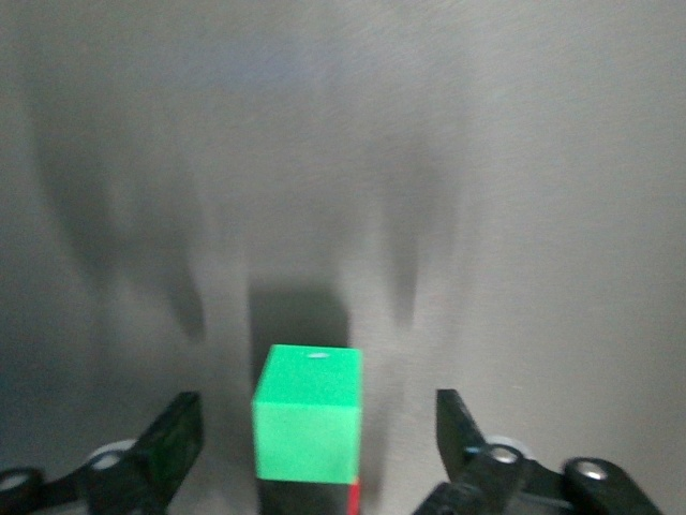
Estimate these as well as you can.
So how far away from us is the spot at (550, 329) in this picture?
Answer:
~188 millimetres
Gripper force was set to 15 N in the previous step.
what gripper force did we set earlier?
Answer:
15 N
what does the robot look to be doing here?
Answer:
picking or stacking a block
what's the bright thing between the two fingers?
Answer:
a green cube
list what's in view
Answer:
A green cube, something black and red beneath it, two black gripper fingers and a plain grey surface.
